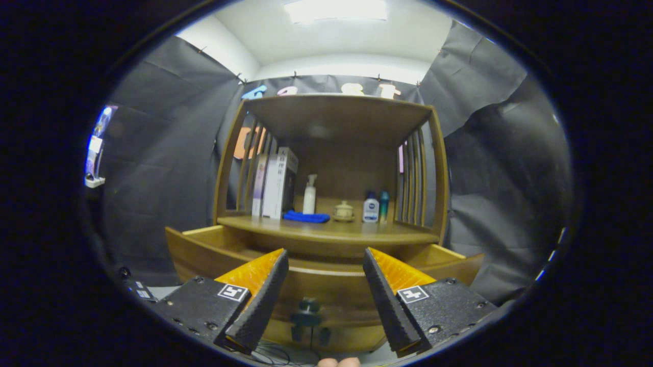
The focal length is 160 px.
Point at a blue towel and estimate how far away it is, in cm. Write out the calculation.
Pixel: (314, 218)
Edges: (284, 214), (329, 219)
Apparent size = sqrt((329 - 284)^2 + (219 - 214)^2) = 45 px
Physical size: about 14.8 cm
Distance = focal length * physical size / apparent size = 160 * 14.8 / 45 = 52.6 cm
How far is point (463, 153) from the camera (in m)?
0.721
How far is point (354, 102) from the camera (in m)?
0.381
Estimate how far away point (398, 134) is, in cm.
52.8
